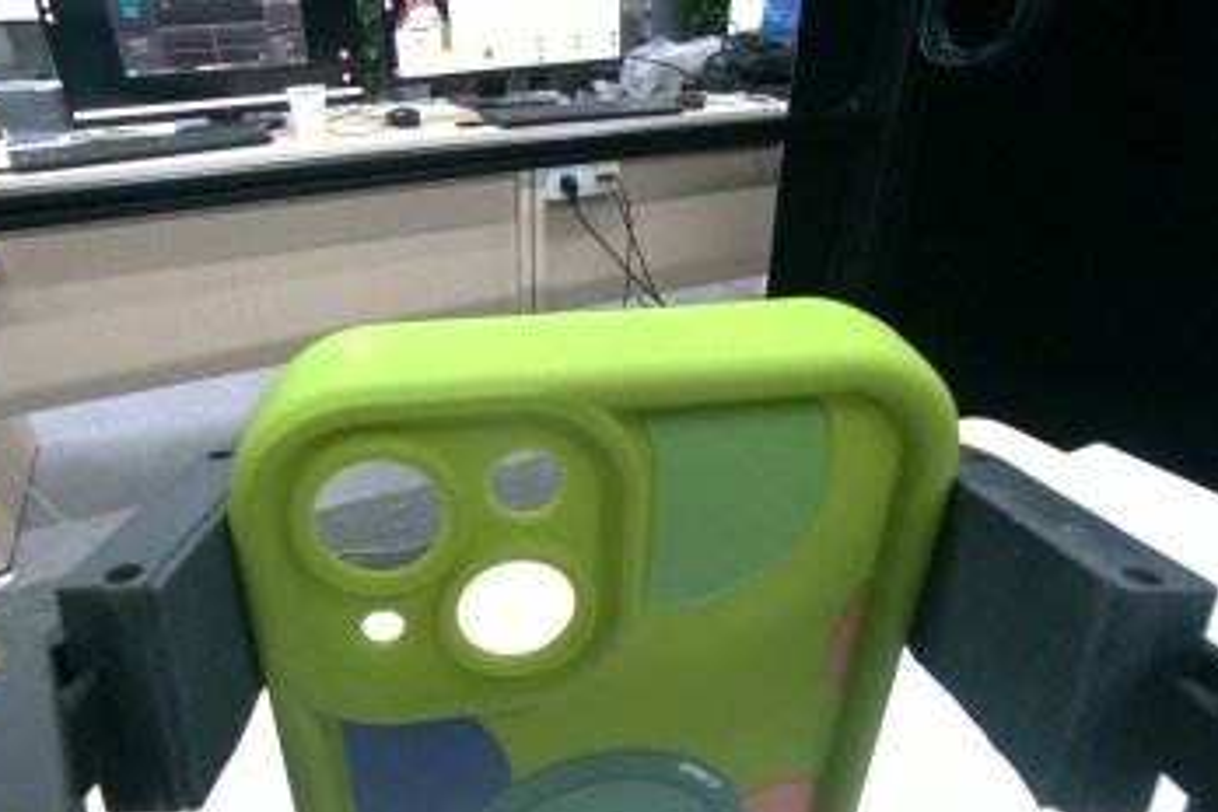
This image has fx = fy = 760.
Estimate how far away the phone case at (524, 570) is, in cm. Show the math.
Physical size ~ 7.4 cm
Edge pixels: (243, 570), (922, 570)
Apparent size = 922 - 243 = 679 px
Depth = focal length * physical size / apparent size = 760 * 7.4 / 679 = 8.3 cm
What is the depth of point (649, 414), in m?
0.07
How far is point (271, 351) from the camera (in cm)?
154.8
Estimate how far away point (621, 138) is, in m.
1.11
